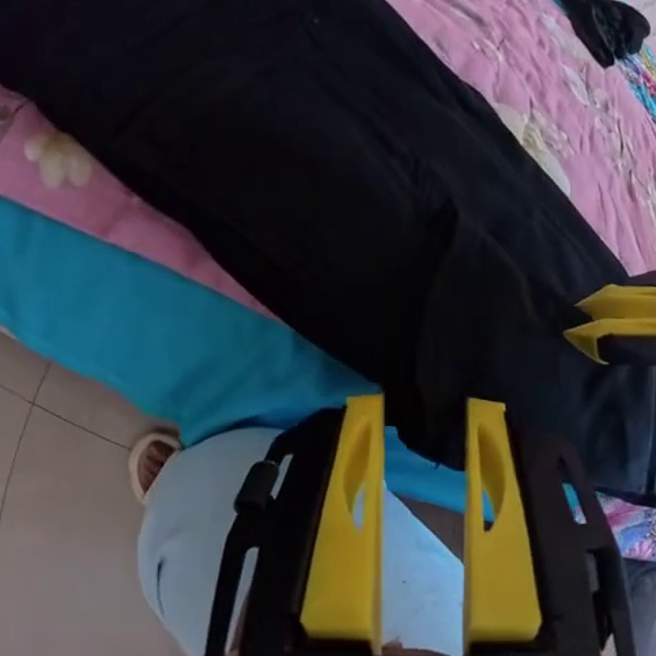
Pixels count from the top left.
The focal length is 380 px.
From this vantage point, how far off is the spot at (346, 170)? -> 7.4 inches from the camera.
i need the depth for the spot at (538, 185) -> Close to 10.8 inches.
Give the depth of the spot at (199, 222) relative to the camera. -> About 7.3 inches.
Quick sanity check: the spot at (523, 90) more than 20 inches out from the camera? -> No.
How far away does the spot at (159, 327) sit from the point where this was shot? -> It's roughly 8.7 inches from the lens.
What is the true 3D distance from the spot at (538, 185) to the spot at (346, 170)? -> About 7.2 inches, straight-line.
camera to the spot at (410, 253) distance pls -> 7.8 inches from the camera.
From the viewpoint of this shot, is the spot at (527, 511) under 5 inches away? -> Yes.
